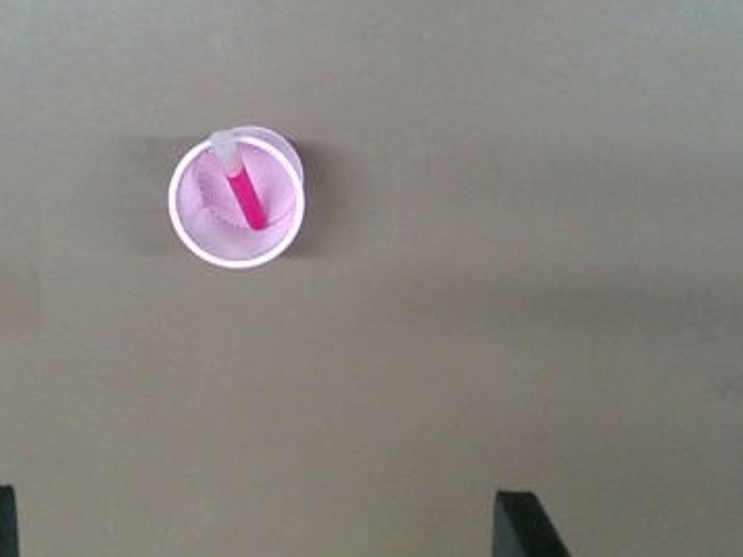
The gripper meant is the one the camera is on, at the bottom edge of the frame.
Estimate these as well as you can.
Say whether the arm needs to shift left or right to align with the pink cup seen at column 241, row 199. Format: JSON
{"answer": "left"}
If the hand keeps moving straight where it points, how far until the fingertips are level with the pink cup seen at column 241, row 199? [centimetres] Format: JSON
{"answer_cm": 41}
